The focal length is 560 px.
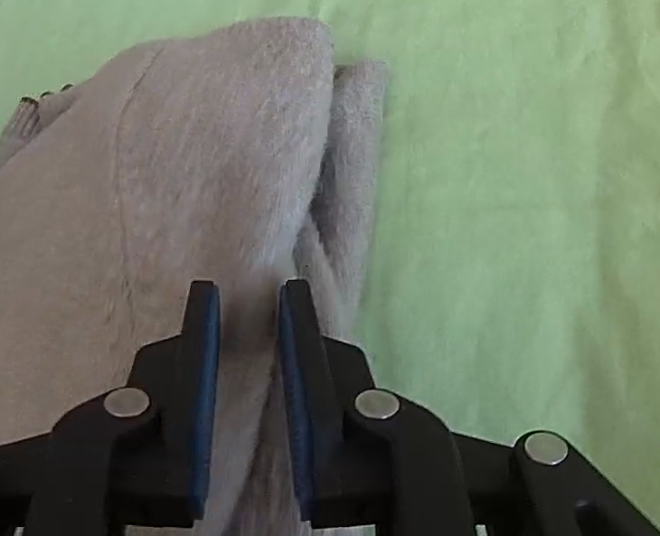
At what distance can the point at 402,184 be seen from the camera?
181mm

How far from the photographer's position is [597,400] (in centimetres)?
13.4

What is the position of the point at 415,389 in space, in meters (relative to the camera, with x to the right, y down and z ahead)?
(0.026, 0.036, 0.160)

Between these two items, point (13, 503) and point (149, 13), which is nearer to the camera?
point (13, 503)

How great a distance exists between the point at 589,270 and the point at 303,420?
0.10m

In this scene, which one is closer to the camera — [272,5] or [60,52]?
[272,5]

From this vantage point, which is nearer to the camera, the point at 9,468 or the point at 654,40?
the point at 9,468

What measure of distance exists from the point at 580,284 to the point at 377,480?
0.10 m

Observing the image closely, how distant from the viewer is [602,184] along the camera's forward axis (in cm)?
15.2

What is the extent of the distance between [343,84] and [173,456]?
145 millimetres

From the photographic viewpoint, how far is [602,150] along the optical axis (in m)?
0.15

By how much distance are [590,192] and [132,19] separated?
0.846 ft

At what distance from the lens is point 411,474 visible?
7.2cm

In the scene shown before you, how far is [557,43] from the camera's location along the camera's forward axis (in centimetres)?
16.7

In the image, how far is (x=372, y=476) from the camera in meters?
0.08

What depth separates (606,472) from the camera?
12.5cm

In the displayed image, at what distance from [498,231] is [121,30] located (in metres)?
0.24

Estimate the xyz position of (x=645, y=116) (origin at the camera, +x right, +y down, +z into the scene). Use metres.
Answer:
(0.100, -0.040, 0.147)

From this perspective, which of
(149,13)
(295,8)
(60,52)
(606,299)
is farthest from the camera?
(60,52)

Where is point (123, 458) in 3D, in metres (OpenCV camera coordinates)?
(-0.029, 0.029, 0.074)

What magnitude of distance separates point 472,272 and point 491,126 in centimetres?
4.9

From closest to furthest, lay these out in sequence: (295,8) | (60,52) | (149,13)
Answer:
(295,8) < (149,13) < (60,52)

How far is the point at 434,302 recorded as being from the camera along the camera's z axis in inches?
6.52
